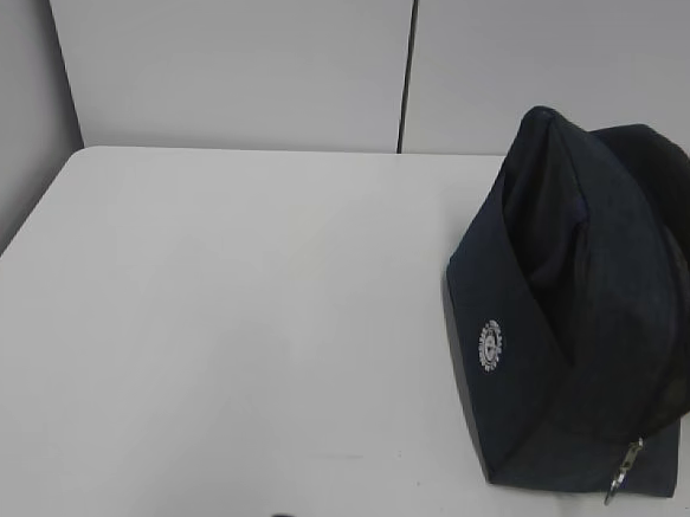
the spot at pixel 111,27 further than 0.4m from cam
yes

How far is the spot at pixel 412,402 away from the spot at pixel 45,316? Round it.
~0.29m

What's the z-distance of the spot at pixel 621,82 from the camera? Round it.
~0.66m

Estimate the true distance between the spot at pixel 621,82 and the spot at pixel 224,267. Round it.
~0.49m

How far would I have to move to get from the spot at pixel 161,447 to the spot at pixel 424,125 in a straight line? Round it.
~0.47m

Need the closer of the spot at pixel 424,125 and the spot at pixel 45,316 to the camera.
the spot at pixel 45,316

